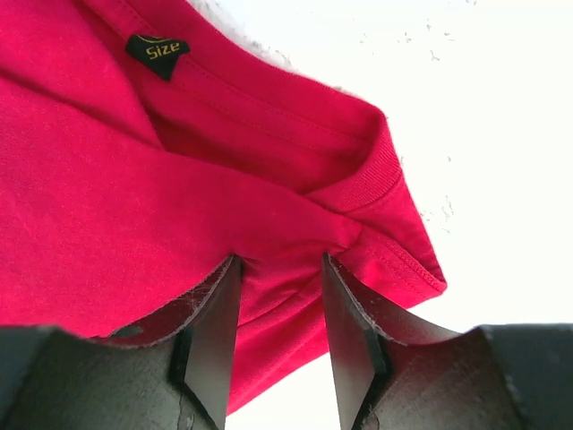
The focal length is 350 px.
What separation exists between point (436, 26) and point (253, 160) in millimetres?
83

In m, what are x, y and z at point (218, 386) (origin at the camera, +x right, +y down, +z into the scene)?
(-0.019, 0.047, 0.097)

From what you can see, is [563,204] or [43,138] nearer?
[43,138]

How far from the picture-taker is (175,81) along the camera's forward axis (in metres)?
0.126

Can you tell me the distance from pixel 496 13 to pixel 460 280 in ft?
0.374

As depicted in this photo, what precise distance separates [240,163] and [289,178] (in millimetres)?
20

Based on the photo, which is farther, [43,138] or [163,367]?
[43,138]

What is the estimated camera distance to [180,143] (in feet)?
0.443

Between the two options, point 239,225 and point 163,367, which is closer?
point 163,367

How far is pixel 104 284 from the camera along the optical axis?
155mm

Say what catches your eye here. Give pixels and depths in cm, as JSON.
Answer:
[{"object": "size label", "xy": [157, 45], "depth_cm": 11.8}]

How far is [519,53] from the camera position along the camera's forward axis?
0.429 feet

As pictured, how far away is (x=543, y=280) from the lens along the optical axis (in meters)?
0.173

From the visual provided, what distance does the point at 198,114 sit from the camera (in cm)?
13.0

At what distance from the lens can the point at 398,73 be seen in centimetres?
13.1

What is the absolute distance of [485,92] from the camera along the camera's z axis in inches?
5.34

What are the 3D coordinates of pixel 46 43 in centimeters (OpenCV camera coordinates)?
(-8.0, -5.8, 11.6)

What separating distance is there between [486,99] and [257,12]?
9.4 cm
